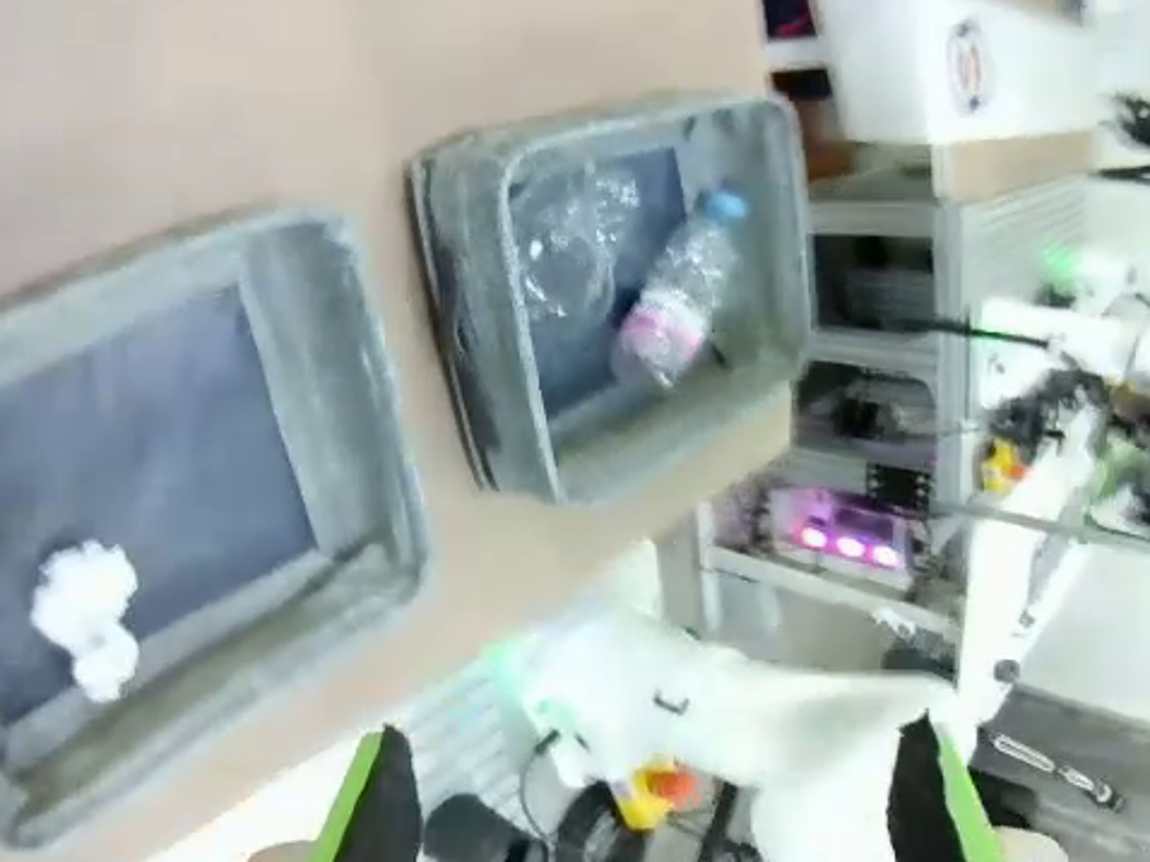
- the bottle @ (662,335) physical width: 57 mm
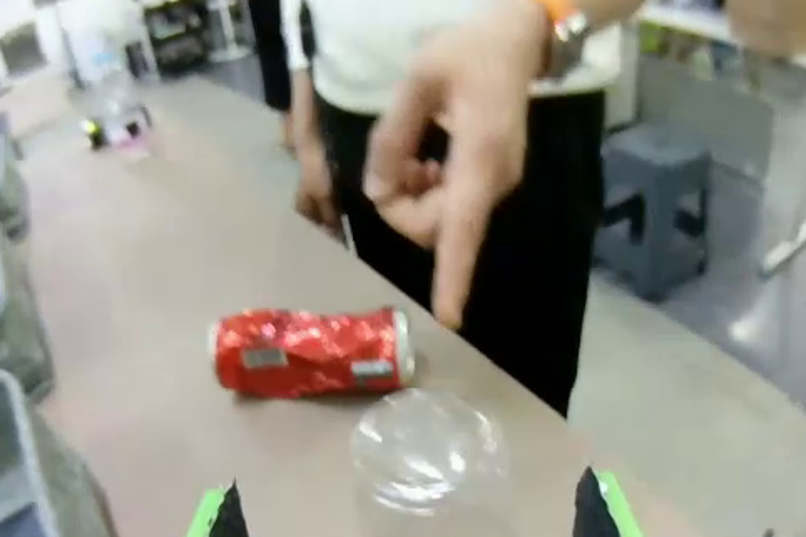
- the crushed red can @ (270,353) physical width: 51 mm
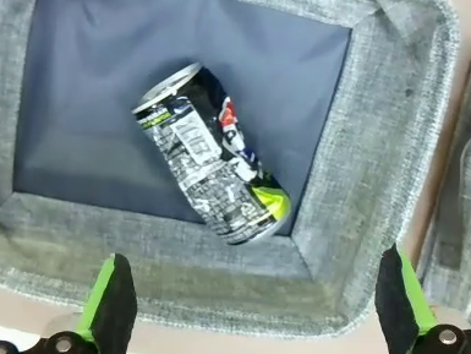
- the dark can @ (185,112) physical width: 47 mm
